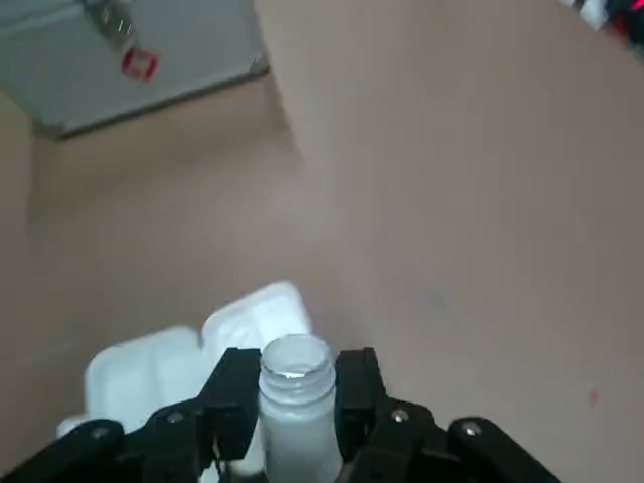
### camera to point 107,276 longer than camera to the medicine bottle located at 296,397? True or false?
true

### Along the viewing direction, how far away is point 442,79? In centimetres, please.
39.6 cm

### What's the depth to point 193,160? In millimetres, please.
383 mm

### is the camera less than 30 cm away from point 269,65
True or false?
false

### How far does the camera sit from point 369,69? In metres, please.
0.416 m

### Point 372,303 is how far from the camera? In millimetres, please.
291 mm

